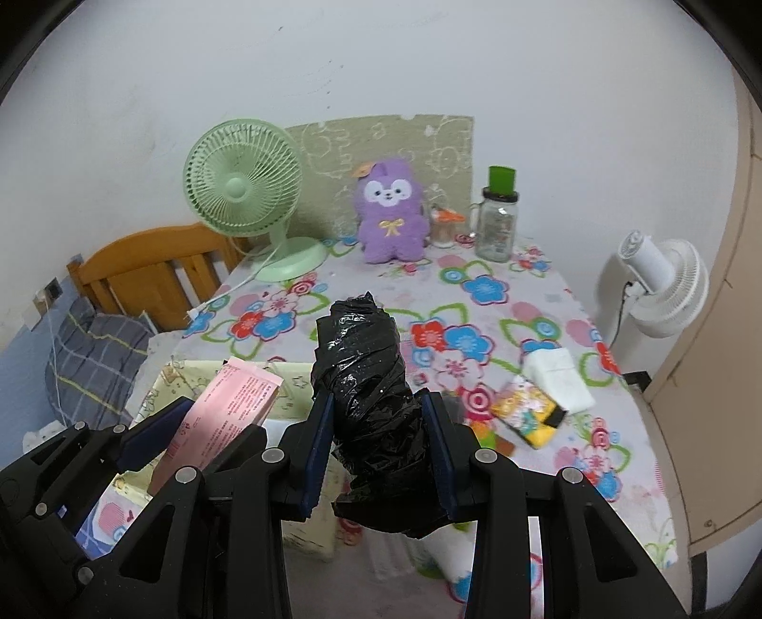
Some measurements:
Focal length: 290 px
which one closer to camera, the green desk fan at (242,179) or the purple plush toy at (387,198)? Answer: the green desk fan
Is the width of the purple plush toy at (387,198) above 7cm? (yes/no) Answer: yes
Measure the straight-line distance from the purple plush toy at (387,198) to the green desk fan at (242,179). Answer: around 27.1cm
